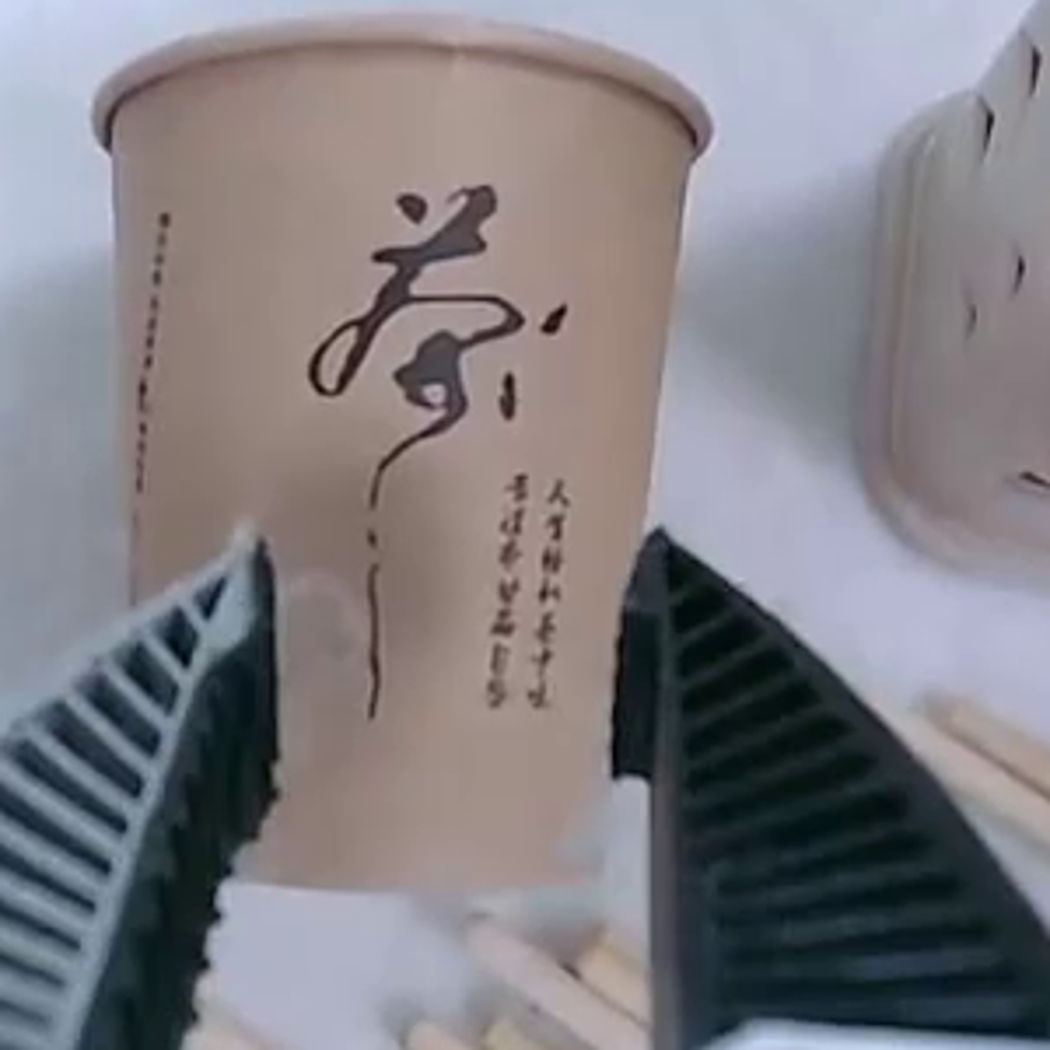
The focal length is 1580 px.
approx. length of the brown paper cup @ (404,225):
0.083 m
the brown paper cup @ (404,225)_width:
0.055 m
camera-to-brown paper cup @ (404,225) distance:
0.154 m
